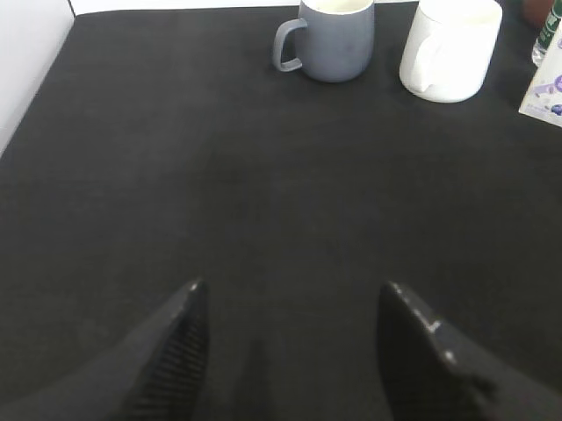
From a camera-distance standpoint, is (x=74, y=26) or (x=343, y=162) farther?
(x=74, y=26)

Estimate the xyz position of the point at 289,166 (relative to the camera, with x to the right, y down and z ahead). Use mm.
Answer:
(7, -28, 408)

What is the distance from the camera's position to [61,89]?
49.8 cm

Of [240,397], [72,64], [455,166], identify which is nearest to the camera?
[240,397]

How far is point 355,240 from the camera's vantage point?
1.140ft

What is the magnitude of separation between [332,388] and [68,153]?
1.073ft

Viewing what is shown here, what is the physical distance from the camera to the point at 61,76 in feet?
1.694

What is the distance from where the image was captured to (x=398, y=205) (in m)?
0.372

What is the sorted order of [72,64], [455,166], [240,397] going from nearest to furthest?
[240,397], [455,166], [72,64]

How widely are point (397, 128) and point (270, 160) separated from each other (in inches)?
5.38

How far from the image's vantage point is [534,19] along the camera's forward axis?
596 mm

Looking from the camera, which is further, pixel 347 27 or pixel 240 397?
pixel 347 27

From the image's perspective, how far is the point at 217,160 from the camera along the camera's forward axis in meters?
0.414

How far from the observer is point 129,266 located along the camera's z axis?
33.6cm

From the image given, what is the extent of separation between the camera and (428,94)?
0.469 metres

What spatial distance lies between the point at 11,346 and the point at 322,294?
8.51 inches

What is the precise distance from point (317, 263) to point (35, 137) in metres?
0.318

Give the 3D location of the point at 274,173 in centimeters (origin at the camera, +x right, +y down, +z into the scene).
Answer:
(-0.7, -2.1, 40.1)

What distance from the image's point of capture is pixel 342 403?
0.875ft

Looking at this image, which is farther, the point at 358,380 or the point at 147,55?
the point at 147,55

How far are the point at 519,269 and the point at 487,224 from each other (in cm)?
4.4

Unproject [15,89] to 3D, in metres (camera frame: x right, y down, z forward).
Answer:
(-0.299, -0.120, 0.490)

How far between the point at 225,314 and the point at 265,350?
0.129 feet
